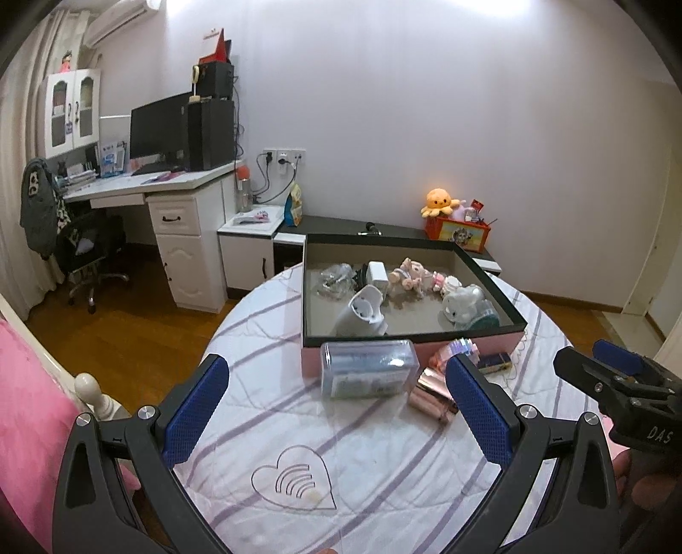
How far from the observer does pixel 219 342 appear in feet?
0.961

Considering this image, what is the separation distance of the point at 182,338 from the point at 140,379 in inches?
12.98

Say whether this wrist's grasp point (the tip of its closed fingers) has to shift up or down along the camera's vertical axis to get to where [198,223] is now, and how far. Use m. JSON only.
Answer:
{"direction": "up", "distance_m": 0.289}

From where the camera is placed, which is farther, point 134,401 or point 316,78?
point 316,78

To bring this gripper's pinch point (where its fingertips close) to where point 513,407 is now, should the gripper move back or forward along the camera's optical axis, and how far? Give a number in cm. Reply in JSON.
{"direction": "back", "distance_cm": 6.6}

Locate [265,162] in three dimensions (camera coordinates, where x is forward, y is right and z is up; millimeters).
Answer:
(1380, -401, 681)

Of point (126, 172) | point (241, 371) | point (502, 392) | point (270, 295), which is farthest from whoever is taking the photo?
point (126, 172)

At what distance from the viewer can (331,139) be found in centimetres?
129.2

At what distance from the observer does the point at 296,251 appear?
127.9 cm

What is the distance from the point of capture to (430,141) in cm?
123.3

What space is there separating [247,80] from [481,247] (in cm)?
163.7

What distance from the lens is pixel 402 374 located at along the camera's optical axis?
8.95 inches

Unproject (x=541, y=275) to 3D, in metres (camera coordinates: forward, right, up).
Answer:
(1.561, 1.588, 0.037)

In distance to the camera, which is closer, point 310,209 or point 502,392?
point 502,392

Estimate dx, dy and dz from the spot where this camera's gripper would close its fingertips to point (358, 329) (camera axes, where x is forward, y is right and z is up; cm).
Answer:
(14.9, 2.6, -1.8)

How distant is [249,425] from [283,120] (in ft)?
4.829

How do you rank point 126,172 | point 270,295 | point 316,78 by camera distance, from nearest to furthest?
point 270,295 → point 316,78 → point 126,172

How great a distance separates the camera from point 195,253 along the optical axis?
113.8cm

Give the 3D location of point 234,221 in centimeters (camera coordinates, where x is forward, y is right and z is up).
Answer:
(130.1, -53.0, 31.2)

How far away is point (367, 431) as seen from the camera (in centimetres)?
21.5

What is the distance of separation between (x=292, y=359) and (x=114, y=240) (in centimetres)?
176.6

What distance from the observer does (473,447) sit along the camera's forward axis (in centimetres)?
19.4

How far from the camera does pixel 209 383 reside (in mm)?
87

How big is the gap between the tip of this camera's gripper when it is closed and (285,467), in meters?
0.138

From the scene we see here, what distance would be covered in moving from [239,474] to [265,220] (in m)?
1.265

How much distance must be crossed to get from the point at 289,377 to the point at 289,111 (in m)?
1.421

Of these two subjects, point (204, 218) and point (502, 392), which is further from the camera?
point (204, 218)
